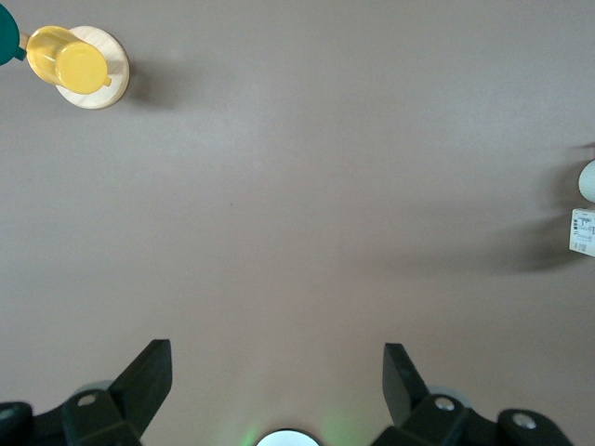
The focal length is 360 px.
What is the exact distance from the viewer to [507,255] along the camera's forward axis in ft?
2.067

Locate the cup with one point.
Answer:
[588,181]

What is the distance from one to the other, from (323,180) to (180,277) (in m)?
0.317

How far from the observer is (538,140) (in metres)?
0.593

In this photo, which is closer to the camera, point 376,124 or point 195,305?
point 376,124

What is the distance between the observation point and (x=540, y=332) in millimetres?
652

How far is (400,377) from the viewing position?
0.126 m

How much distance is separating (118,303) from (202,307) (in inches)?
6.38

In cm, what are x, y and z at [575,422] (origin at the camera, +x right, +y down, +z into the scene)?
(52.1, 37.0, 67.9)

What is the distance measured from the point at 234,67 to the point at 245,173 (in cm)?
17.5

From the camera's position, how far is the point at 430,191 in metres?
0.617

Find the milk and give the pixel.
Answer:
(582, 233)

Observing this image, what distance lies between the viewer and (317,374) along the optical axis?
0.688 m

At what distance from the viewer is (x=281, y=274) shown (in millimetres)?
656

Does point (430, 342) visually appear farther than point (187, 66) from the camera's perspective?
Yes

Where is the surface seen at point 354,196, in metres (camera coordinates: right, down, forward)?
(0.094, -0.053, 0.624)

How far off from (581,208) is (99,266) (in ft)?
2.833

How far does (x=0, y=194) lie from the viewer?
652 millimetres

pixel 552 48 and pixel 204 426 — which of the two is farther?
pixel 204 426
